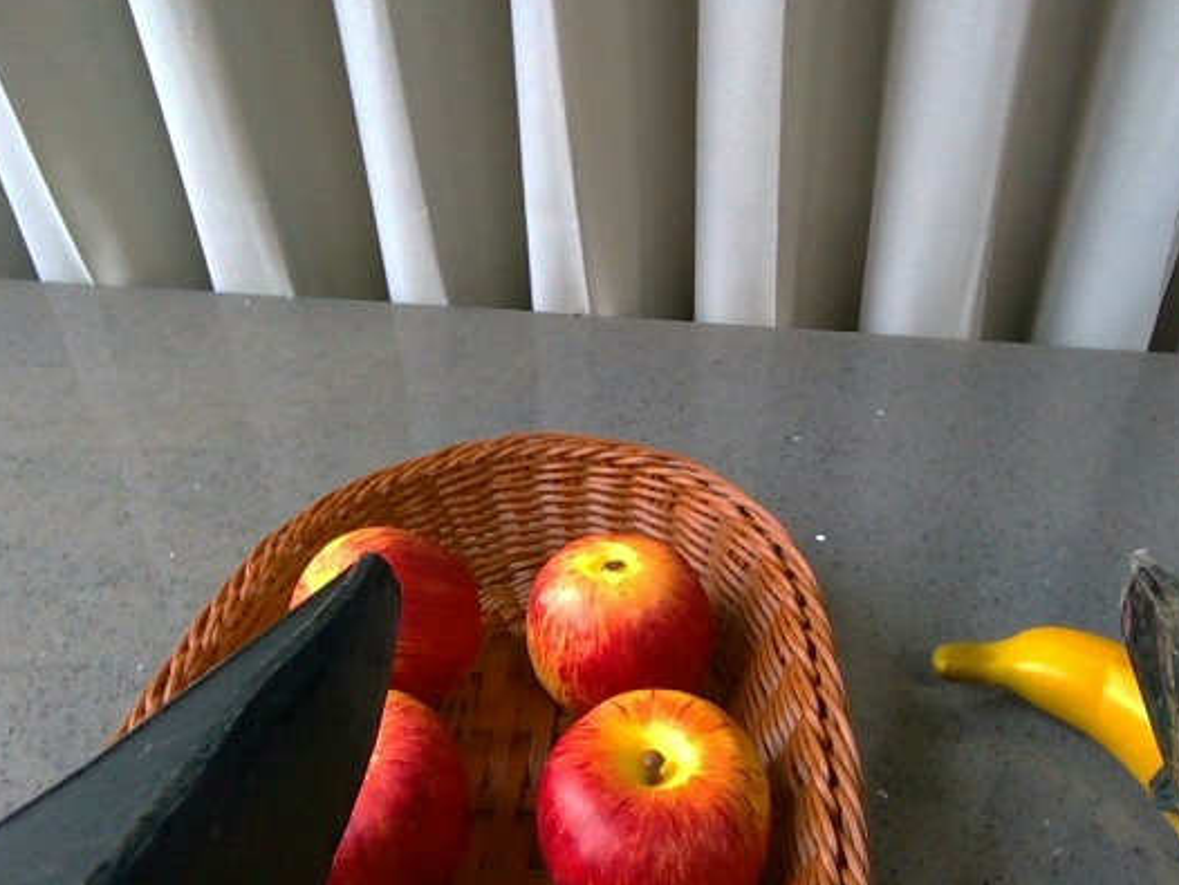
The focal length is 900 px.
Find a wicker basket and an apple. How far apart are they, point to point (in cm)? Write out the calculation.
Wicker basket: at (505, 498), depth ≈ 42.6 cm
Apple: at (655, 805), depth ≈ 25.0 cm
Difference in the image plane ≈ 10.0 cm
Depth difference = 42.6 − 25.0 = 17.6 cm
Total distance = √(difference in the image plane² + depth difference²) = √(10.0² + 17.6²) = 20.2 cm
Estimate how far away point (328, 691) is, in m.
0.082
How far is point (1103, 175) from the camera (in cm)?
59.2
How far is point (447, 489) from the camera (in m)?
0.416
